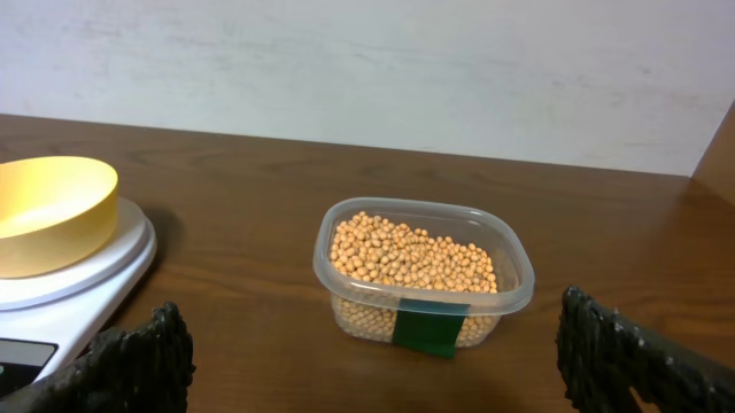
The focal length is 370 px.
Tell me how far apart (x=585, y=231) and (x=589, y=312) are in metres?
0.44

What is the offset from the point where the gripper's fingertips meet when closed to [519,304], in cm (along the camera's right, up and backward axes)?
(10.4, -3.2, -15.3)

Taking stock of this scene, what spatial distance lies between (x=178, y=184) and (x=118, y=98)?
0.24 meters

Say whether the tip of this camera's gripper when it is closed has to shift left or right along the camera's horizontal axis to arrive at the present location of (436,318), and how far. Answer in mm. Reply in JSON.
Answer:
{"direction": "right", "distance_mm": 51}

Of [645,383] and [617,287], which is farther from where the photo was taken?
[617,287]

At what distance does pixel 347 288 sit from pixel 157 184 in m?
0.34

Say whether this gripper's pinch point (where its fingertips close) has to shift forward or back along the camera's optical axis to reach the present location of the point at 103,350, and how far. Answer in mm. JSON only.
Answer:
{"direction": "back", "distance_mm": 23}

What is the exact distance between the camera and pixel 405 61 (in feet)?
1.82

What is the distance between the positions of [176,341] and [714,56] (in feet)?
2.51

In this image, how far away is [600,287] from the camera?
374 mm

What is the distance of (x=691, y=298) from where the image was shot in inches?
14.62

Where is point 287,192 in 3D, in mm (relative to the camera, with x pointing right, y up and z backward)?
(-98, 16, -477)

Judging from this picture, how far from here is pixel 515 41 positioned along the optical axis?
0.54 m

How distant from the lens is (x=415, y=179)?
1.764 feet

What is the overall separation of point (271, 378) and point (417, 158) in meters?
0.42

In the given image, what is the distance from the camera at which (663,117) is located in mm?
591

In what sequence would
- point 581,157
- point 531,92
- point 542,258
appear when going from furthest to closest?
1. point 581,157
2. point 531,92
3. point 542,258

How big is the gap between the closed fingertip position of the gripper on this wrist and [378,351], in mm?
208

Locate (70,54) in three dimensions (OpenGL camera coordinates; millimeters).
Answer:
(-441, 226, -555)

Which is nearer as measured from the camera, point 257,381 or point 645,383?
point 645,383

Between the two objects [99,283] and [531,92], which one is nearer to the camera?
[99,283]

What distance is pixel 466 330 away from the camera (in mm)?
275

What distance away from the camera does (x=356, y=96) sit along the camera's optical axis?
58.1cm

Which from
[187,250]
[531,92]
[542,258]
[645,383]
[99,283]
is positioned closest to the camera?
[645,383]

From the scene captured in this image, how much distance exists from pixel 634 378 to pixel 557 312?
12.15 inches

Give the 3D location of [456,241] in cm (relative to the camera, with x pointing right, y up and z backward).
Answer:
(8.4, -3.4, -33.7)

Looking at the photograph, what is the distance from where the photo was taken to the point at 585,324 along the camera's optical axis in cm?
8.1
